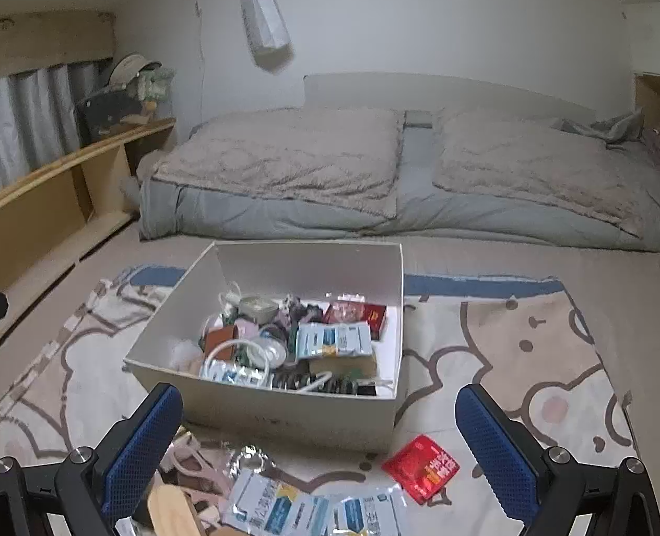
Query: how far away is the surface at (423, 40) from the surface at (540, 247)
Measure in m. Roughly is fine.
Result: approx. 0.79 meters
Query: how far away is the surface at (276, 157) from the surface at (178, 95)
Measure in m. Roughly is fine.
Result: approx. 0.68 meters
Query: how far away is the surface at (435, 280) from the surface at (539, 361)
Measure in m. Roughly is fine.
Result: approx. 0.25 meters
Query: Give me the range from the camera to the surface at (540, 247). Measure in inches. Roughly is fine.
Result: approx. 27 inches
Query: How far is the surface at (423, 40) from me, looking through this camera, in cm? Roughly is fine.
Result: approx. 89 centimeters
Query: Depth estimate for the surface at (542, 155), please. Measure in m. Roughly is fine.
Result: approx. 0.73 meters
